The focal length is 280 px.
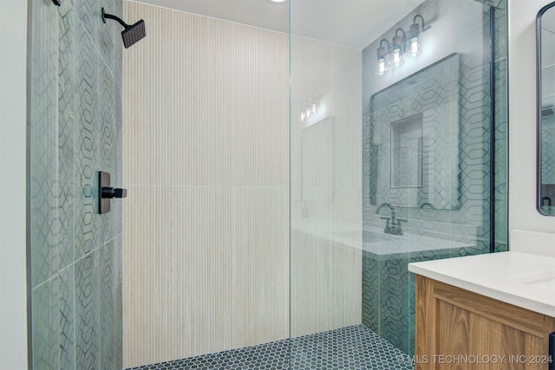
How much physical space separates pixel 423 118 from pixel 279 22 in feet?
4.14

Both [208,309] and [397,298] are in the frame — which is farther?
[208,309]

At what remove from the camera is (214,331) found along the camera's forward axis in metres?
2.00

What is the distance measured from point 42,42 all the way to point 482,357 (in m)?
1.40

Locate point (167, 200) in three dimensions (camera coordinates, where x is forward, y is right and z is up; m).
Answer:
(1.91, -0.73, -0.10)

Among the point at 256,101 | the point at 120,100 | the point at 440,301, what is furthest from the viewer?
the point at 256,101

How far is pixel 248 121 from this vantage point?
2.09 metres

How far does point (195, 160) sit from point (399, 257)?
4.62 feet

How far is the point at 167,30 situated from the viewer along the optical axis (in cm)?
191

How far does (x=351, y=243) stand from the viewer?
1490 mm

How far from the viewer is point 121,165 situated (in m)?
1.79

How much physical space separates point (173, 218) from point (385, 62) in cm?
159

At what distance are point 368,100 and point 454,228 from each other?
78 centimetres

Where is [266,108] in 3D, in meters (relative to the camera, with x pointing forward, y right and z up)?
(2.13, -0.08, 0.57)

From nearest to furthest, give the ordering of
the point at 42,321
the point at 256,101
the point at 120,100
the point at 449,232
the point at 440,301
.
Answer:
the point at 42,321 → the point at 440,301 → the point at 449,232 → the point at 120,100 → the point at 256,101

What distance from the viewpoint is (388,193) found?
1477 mm

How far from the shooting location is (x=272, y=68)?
215cm

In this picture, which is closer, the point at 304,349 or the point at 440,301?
the point at 440,301

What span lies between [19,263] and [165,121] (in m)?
1.51

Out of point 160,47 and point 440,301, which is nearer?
point 440,301

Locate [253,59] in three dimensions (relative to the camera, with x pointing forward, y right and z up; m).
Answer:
(2.11, -0.18, 0.93)

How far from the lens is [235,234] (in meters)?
2.05

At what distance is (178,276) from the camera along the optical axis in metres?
1.92
